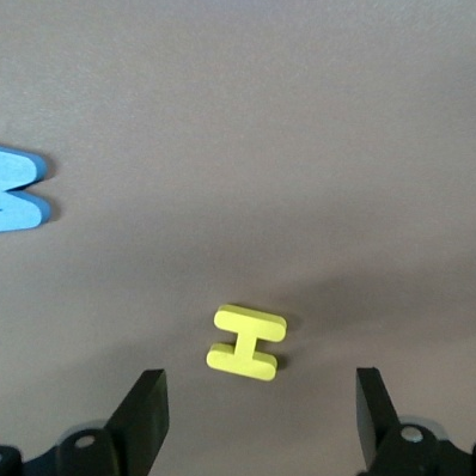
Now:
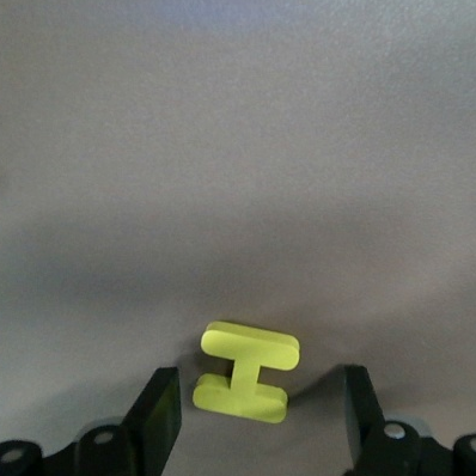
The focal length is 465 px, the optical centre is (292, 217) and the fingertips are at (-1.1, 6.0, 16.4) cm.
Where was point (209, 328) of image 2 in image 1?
[220, 309]
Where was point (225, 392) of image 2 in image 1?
[230, 357]
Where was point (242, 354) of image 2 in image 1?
[243, 329]
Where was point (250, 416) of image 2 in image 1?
[249, 375]
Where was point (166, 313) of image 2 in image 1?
[189, 294]
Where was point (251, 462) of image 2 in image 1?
[249, 409]
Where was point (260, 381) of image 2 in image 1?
[256, 349]
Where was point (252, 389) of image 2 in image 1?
[250, 355]
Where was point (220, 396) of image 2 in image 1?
[227, 359]
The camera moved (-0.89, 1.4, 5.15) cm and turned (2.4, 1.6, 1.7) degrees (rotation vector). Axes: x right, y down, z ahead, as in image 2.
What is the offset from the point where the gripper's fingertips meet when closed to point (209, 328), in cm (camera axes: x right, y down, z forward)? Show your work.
Same point in image 1: (220, 309)
Lens distortion: small
With the camera's turn undone = (220, 309) rotated by (-2.4, -1.6, -1.7) degrees = (209, 332)
Shift in y = 332 - 328 = 4 px, too small to triangulate
Depth ≈ 14.7 cm
Right of the camera = (x - centre x) × depth / focal length = (209 - 292) × 14.7 / 465 = -2.6 cm
Down from the camera = (y - centre y) × depth / focal length = (328 - 217) × 14.7 / 465 = 3.5 cm
Offset = (right, down, depth) - fingertips = (-2.6, 3.5, 14.7) - (-1.1, 6.0, 16.4) = (-1.5, -2.5, -1.7) cm
If I closed now, would that point be between the fingertips? no
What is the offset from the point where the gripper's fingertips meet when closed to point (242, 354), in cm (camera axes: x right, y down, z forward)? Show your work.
Same point in image 1: (243, 329)
Lens distortion: small
With the camera's turn undone = (243, 329) rotated by (-2.4, -1.6, -1.7) degrees = (233, 352)
Shift in x = 233 - 242 = -9 px, too small to triangulate
Depth ≈ 14.7 cm
Right of the camera = (x - centre x) × depth / focal length = (242 - 292) × 14.7 / 465 = -1.6 cm
Down from the camera = (y - centre y) × depth / focal length = (354 - 217) × 14.7 / 465 = 4.3 cm
Offset = (right, down, depth) - fingertips = (-1.6, 4.3, 14.7) - (-1.1, 6.0, 16.4) = (-0.5, -1.7, -1.7) cm
If I closed now, would that point be between the fingertips? maybe
